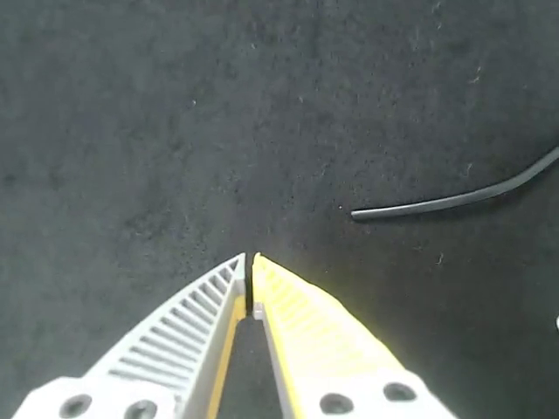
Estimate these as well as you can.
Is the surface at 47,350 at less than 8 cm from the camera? No.
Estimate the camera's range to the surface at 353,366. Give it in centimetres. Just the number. 8.1
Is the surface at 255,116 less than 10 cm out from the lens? No.
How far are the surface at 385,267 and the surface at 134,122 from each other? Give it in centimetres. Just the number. 12.2
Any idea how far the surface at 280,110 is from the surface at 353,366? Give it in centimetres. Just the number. 11.3
